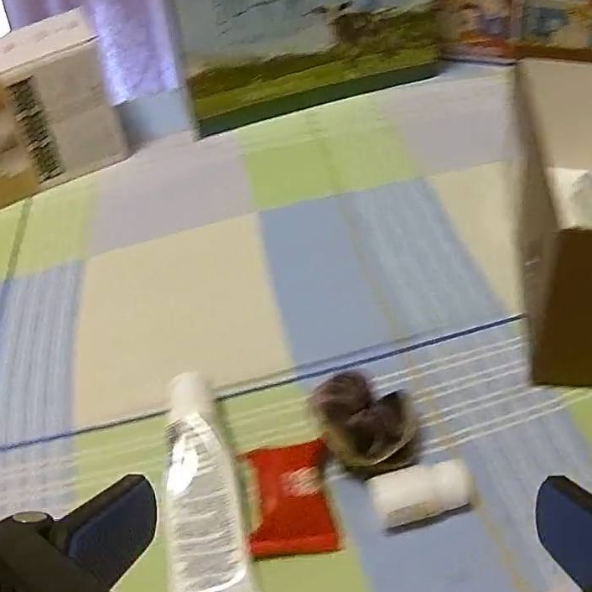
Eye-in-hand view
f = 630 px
Question: For a robot that picked up the smaller white-brown box at 25,125, which way would it carry it to reach the dark scrunchie, left or right in the frame? Return JSON.
Answer: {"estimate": "right"}

Question: With the smaller white-brown box at 25,125 as the fixed target, is the red packet moved down or up in the image? Return JSON.
Answer: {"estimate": "up"}

Question: What camera-frame translation would place the smaller white-brown box at 25,125 exactly where the small white bottle at 421,495 is (left/right, up/down, forward/back)? In centimeters, please. Positive means left and down and forward. Return JSON.
Answer: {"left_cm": -33.0, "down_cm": 27.0, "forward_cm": -19.6}

Question: To move the white tube at 201,494 onto the spot where the smaller white-brown box at 25,125 is, which way and how far in camera left/right, up/down and forward/back? In centimeters, please. Count left and down and forward as positive. Return JSON.
Answer: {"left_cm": 21.6, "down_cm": -27.6, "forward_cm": 17.5}

